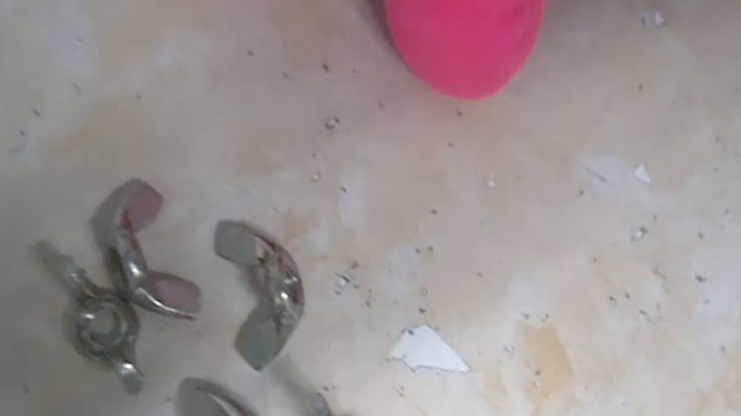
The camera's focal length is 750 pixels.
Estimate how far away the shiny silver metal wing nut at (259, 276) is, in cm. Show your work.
Actual size ≈ 3.1 cm
Opposite edges: (249, 225), (277, 355)
Size in pixels = √((277 - 249)² + (355 - 225)²) = 133 px
Distance from the camera = focal length · actual size / size in pixels = 750 · 3.1 / 133 = 17.5 cm
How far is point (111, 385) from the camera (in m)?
0.188
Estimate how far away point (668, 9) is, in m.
0.218
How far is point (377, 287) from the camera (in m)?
0.198
